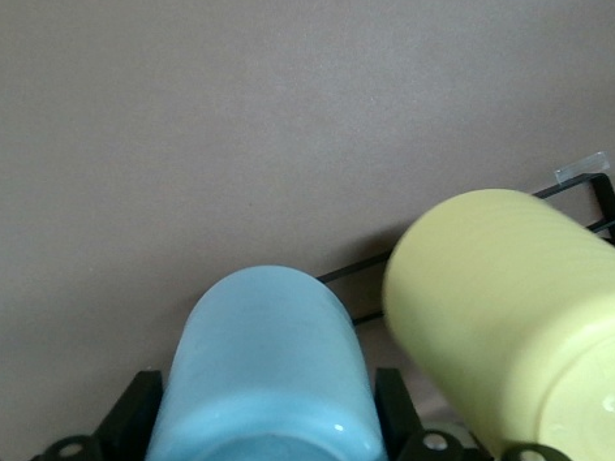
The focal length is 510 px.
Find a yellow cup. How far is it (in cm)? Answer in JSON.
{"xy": [559, 347], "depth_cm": 11.1}
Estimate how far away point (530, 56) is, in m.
0.27
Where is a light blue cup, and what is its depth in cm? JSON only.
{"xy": [266, 422], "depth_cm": 10.8}
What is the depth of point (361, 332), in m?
0.27
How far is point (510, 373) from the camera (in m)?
0.12
